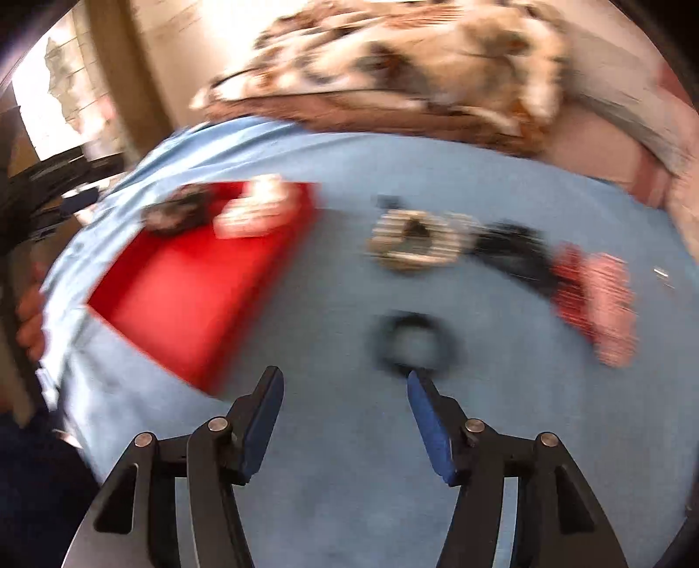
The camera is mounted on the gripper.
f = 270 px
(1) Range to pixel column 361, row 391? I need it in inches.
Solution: 6.9in.
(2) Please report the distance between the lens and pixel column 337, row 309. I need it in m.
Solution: Its depth is about 0.217m.
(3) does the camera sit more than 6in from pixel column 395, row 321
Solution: yes
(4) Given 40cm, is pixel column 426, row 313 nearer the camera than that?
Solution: yes
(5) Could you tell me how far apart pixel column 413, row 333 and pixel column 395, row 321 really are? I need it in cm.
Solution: Approximately 1.7cm.
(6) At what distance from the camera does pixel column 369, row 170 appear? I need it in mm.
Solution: Approximately 338mm.
